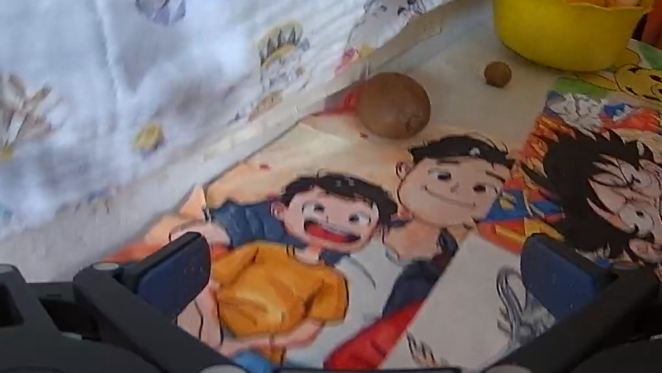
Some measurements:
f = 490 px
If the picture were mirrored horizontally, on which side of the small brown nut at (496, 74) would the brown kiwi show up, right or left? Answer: right
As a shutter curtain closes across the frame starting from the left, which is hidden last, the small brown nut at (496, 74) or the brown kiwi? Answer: the small brown nut
